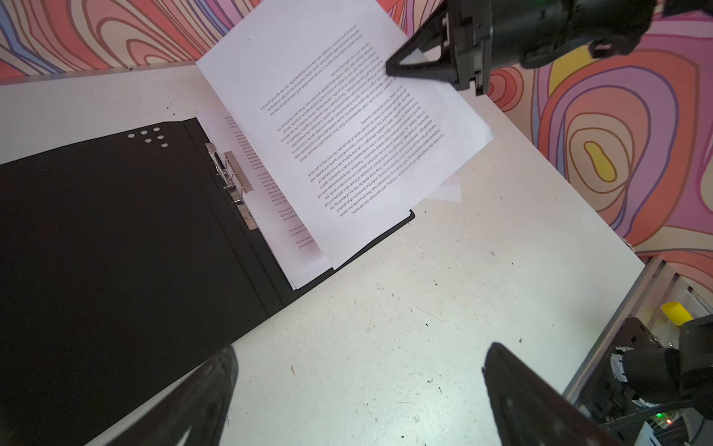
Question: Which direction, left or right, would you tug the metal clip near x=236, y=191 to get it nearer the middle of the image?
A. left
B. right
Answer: B

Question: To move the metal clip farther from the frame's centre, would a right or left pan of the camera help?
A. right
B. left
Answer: A

